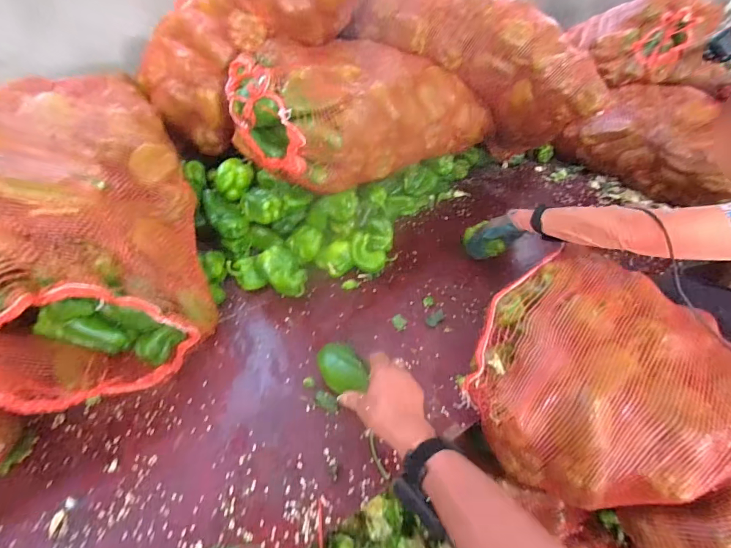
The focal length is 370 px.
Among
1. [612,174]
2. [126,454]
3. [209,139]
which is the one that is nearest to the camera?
[126,454]

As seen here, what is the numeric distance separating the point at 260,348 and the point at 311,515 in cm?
32.5

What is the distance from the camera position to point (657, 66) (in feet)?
4.092

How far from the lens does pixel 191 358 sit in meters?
0.714

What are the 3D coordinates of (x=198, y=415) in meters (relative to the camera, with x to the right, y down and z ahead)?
(-0.289, 0.245, 0.634)

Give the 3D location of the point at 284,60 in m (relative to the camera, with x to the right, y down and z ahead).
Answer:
(-0.179, -0.470, 0.808)

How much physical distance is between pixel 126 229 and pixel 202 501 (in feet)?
1.469

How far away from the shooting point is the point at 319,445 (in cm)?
60.2

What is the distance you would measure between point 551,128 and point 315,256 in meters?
0.778

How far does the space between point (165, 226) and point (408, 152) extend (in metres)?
0.573

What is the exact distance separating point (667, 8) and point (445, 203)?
3.281 feet

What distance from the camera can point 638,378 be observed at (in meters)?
0.568

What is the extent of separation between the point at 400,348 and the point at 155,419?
1.517 ft

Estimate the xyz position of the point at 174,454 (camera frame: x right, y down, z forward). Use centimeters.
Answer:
(-30.4, 28.7, 58.4)

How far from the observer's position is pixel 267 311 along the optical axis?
839 millimetres

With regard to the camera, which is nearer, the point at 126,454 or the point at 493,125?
the point at 126,454

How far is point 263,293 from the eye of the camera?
2.913 ft

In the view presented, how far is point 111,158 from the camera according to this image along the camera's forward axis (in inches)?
26.02

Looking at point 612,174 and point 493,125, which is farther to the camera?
point 612,174

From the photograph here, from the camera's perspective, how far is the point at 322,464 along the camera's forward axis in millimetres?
579

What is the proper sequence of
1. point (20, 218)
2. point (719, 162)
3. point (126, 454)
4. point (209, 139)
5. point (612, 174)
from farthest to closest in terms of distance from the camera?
point (612, 174) → point (719, 162) → point (209, 139) → point (126, 454) → point (20, 218)

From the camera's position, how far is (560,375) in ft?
1.912

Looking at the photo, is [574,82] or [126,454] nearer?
[126,454]
